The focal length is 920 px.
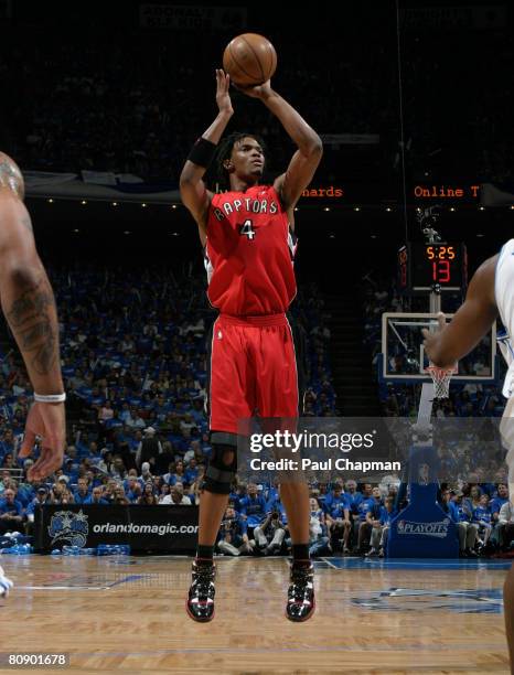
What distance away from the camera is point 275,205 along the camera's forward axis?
5.80 meters

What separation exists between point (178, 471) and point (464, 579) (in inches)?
304

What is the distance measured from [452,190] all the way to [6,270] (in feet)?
73.3

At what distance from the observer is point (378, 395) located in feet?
82.9

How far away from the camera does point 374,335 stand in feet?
87.4

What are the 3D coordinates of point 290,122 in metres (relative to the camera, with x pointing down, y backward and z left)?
(-1.29, -5.55, -0.20)

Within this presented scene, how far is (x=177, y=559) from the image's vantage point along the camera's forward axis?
14.7 meters

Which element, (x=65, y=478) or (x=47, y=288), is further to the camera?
(x=65, y=478)

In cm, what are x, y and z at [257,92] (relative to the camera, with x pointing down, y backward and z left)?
(-149, -562, 0)

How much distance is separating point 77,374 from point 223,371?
1835 centimetres

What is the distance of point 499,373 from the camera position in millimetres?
16516

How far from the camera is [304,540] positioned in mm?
5539

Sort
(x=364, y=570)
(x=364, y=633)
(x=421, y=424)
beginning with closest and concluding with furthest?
(x=364, y=633), (x=364, y=570), (x=421, y=424)

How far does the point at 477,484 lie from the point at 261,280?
13.3m

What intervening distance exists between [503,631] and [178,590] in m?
4.16

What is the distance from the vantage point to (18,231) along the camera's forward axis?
2.49m

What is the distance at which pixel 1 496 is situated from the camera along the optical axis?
16.4 meters

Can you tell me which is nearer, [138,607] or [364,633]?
[364,633]

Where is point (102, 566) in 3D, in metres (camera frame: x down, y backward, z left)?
(3.19, -12.88, 2.16)

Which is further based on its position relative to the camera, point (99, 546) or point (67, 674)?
point (99, 546)

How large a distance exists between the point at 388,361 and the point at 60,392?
1352 centimetres

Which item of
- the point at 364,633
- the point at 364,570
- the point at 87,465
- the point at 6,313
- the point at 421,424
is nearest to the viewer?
the point at 6,313

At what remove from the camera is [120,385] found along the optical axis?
2306cm
